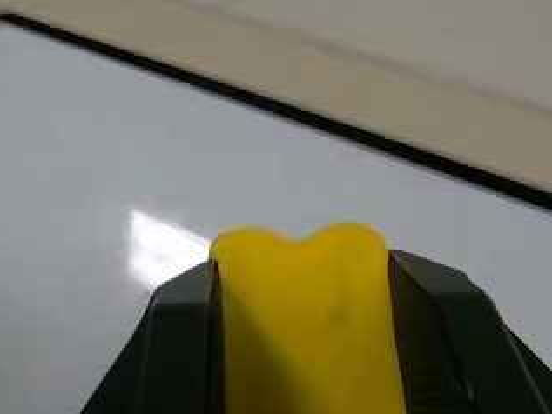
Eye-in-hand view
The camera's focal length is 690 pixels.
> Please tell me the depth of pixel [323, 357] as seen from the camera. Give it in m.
0.093
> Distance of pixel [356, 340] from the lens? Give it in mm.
94
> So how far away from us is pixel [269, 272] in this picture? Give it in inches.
3.9
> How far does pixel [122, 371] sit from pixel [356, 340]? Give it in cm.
3.5
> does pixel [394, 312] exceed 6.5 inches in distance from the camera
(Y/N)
N.
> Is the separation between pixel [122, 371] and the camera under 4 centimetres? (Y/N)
N.
